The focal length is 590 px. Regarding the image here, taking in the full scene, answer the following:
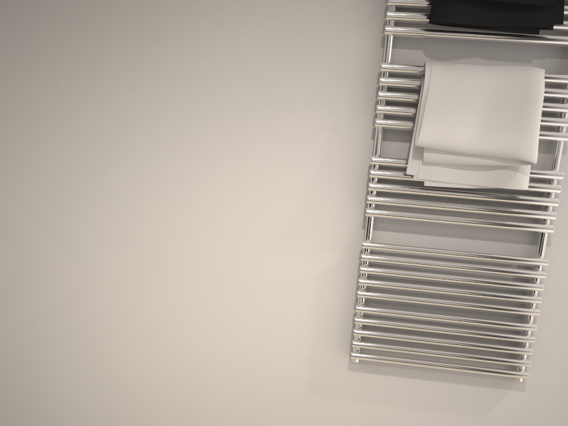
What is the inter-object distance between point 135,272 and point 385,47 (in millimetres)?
928

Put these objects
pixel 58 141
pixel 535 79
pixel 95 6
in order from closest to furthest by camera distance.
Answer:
1. pixel 535 79
2. pixel 95 6
3. pixel 58 141

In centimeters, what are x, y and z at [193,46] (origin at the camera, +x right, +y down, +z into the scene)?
(-24, -44, 152)

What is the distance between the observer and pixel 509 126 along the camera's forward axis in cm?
140

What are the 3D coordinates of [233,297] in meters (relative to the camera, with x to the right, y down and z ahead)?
(-0.14, 0.24, 1.68)

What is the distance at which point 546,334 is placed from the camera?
163cm

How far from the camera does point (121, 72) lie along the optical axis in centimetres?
155

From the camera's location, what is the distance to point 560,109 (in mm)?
1439

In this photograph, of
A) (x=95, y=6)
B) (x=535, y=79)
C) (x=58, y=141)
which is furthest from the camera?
(x=58, y=141)

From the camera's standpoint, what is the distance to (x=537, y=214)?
151 centimetres

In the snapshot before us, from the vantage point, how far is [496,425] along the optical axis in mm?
1712

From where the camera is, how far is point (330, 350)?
1.70 metres

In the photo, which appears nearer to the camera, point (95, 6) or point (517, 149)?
point (517, 149)

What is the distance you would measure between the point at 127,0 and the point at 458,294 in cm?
116

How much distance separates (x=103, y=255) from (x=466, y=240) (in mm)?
1011

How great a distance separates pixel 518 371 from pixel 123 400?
1.14 meters

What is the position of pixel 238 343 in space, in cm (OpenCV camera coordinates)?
(-13, 38, 172)

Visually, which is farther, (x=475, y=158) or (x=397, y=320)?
(x=397, y=320)

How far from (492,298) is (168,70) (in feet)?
3.42

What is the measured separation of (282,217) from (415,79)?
0.50 metres

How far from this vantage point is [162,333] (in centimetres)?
173

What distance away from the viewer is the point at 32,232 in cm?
169
